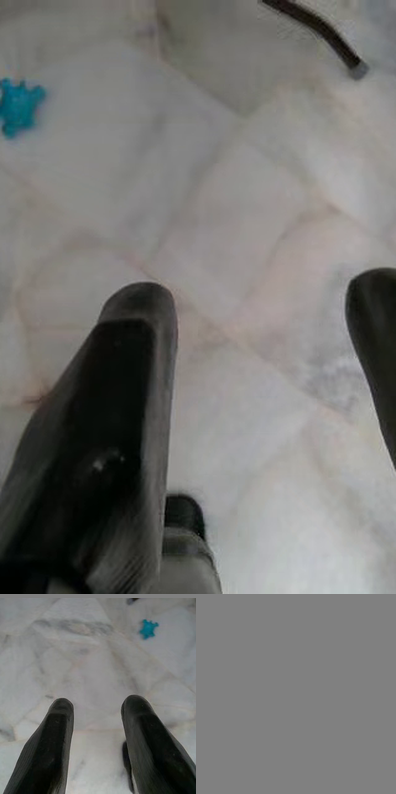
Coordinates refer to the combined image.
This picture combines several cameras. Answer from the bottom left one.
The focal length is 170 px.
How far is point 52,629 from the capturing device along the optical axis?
2.626ft

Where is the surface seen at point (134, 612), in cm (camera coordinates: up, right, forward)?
(40.8, 18.0, 81.6)

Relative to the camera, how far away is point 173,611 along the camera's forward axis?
2.775 ft

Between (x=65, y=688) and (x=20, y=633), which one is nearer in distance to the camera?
(x=65, y=688)

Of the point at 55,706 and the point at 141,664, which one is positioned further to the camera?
the point at 141,664

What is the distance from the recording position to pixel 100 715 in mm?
675

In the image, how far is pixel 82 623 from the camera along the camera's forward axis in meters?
0.80

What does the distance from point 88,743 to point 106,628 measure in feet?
1.73

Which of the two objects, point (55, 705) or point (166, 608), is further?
point (166, 608)

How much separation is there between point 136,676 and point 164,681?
0.12 meters

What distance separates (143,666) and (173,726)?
10.74 inches

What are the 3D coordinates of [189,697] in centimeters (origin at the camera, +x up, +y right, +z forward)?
(-0.6, 37.3, 69.7)

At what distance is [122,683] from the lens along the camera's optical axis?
2.322ft

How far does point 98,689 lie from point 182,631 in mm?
504

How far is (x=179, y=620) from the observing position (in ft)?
2.74

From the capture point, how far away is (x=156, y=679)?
28.14 inches

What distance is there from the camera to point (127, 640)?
764mm
